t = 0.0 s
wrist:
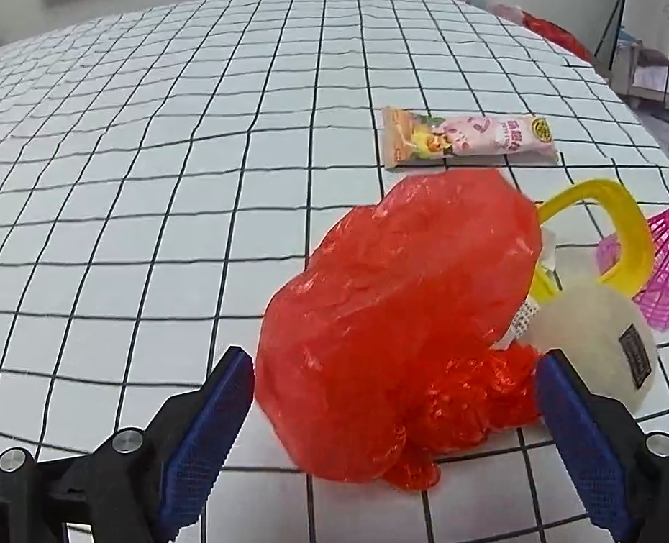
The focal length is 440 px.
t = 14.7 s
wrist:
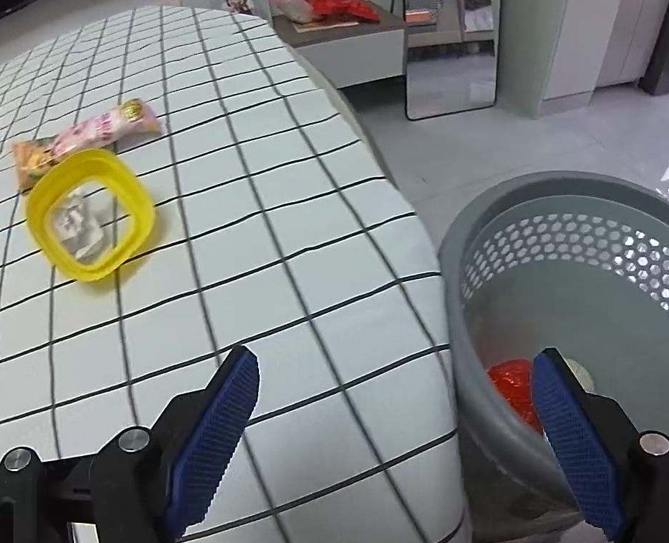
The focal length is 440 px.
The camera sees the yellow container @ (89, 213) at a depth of 24 cm.
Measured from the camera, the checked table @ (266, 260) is 23 cm away.
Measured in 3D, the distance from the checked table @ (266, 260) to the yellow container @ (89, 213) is 12 cm.
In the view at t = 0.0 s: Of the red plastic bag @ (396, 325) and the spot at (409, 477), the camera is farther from the spot at (409, 477).
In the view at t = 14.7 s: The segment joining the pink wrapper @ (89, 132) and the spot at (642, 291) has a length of 48 cm.
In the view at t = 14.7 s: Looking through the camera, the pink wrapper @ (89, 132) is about 28 cm away.
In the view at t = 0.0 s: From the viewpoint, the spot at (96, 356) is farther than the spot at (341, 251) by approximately 9 cm.
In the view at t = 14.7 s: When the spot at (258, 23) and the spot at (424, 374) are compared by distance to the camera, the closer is the spot at (424, 374).
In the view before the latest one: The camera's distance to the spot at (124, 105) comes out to 36 cm.
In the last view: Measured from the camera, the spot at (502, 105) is 162 cm away.
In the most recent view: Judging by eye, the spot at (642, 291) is 33 cm from the camera.
